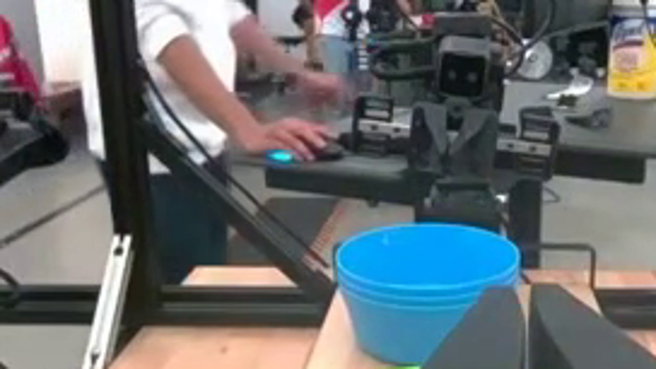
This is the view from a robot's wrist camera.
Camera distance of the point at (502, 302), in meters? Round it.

The depth at the point at (502, 302) is 0.1 m.

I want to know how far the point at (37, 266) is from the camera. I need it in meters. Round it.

In camera coordinates, the point at (37, 266) has a depth of 3.4 m.

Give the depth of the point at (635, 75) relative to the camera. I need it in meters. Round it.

Relative to the camera, the point at (635, 75) sits at a depth of 1.4 m.

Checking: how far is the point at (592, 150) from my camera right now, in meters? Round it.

The point at (592, 150) is at a depth of 1.1 m.

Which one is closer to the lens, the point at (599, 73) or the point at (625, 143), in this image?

Of the point at (625, 143) and the point at (599, 73), the one nearer the lens is the point at (625, 143).

